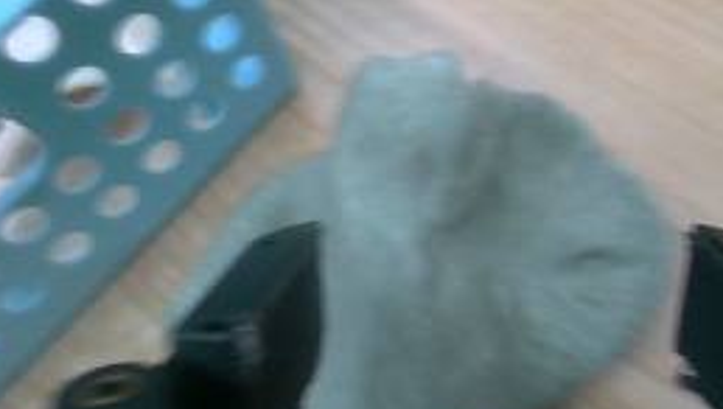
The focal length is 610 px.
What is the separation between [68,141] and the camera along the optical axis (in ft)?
0.432

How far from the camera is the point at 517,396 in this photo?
5.35 inches

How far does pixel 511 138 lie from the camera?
0.156 meters

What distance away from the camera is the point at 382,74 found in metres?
0.174

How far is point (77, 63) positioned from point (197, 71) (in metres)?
0.032

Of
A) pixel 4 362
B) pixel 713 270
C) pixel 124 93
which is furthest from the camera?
pixel 4 362

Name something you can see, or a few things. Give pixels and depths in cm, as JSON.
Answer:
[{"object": "grey-green sock", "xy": [480, 253], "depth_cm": 15.0}]

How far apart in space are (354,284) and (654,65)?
0.102 metres

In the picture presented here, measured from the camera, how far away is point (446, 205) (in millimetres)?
152

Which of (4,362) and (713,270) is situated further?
(4,362)

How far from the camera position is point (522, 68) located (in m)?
0.172

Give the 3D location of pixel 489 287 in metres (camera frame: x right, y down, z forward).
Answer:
(0.032, 0.020, 0.147)

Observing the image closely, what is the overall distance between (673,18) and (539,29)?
0.126ft

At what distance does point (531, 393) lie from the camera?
13.6 cm

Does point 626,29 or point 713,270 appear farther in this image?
point 626,29

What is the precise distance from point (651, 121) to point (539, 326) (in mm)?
64

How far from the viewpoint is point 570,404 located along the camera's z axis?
0.435 ft

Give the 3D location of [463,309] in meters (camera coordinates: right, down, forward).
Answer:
(0.025, 0.026, 0.147)
